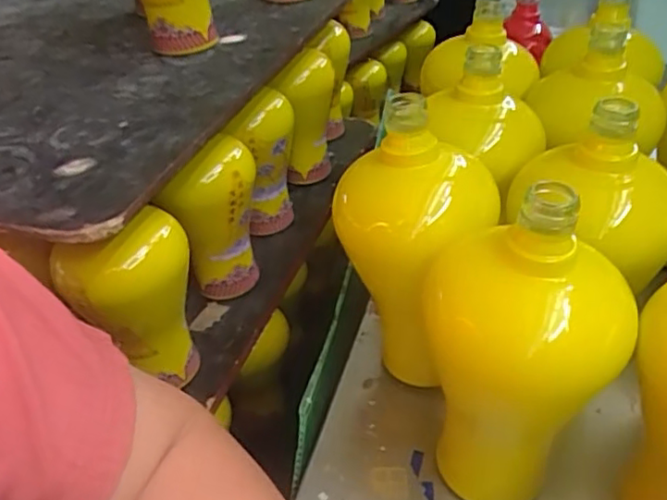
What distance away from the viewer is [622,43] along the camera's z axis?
46.4cm

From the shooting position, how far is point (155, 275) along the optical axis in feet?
1.662

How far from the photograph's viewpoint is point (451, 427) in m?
0.351

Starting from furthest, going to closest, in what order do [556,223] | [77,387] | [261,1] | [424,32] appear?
[424,32] > [261,1] > [556,223] > [77,387]

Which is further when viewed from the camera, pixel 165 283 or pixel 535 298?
pixel 165 283

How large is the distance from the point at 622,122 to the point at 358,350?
25.9 centimetres

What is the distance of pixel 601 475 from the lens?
18.27 inches

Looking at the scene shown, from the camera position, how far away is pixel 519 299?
0.980 feet

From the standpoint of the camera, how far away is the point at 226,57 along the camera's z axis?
611 millimetres

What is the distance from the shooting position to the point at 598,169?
1.217 ft

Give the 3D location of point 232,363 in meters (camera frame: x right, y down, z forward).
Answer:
(-0.096, 0.109, 0.596)

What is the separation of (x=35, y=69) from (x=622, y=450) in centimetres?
62.2

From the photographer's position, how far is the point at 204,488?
27.4 centimetres

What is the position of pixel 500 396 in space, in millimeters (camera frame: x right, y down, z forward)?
(86, 75, 318)

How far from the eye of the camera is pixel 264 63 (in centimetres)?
58.5

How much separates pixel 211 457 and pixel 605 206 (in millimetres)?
266

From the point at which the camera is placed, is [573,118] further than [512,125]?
Yes

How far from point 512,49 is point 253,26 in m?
0.274

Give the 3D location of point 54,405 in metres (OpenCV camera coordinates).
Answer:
(-0.108, 0.060, 0.243)

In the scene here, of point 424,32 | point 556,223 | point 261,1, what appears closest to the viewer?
point 556,223

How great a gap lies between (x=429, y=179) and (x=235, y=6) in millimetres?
441

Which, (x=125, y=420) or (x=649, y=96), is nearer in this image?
(x=125, y=420)
